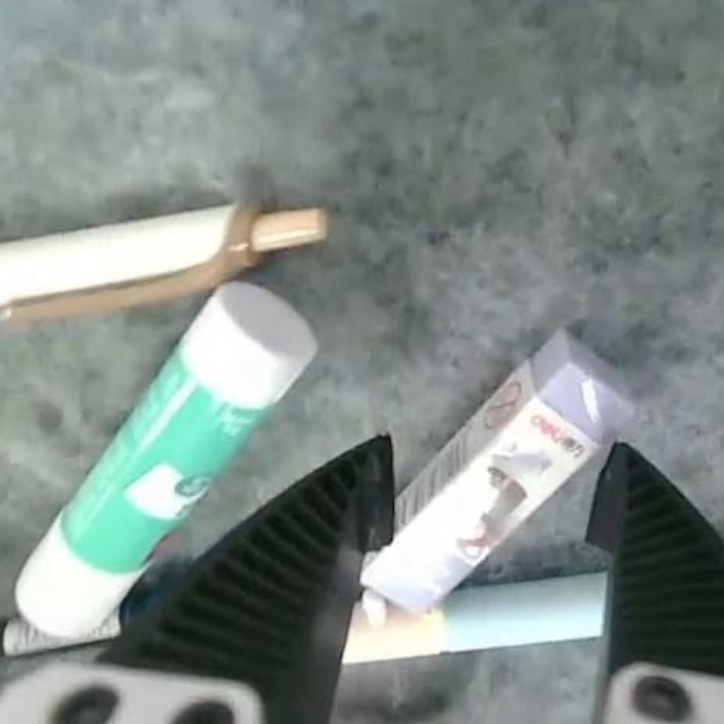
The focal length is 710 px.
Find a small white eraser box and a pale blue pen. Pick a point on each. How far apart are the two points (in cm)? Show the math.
Small white eraser box: pixel (500, 475), depth ≈ 12.4 cm
Pale blue pen: pixel (487, 617), depth ≈ 14.5 cm
Offset in the image plane ≈ 3.3 cm
Depth offset = 14.5 − 12.4 = 2.1 cm
Distance = √(offset in the image plane² + depth offset²) = √(3.3² + 2.1²) = 3.9 cm
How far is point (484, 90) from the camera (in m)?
0.12
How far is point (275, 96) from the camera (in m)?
0.12
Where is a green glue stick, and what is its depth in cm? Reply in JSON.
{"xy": [171, 442], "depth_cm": 12.2}
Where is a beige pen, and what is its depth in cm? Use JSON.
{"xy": [109, 261], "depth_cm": 12.0}
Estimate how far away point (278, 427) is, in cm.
14.0
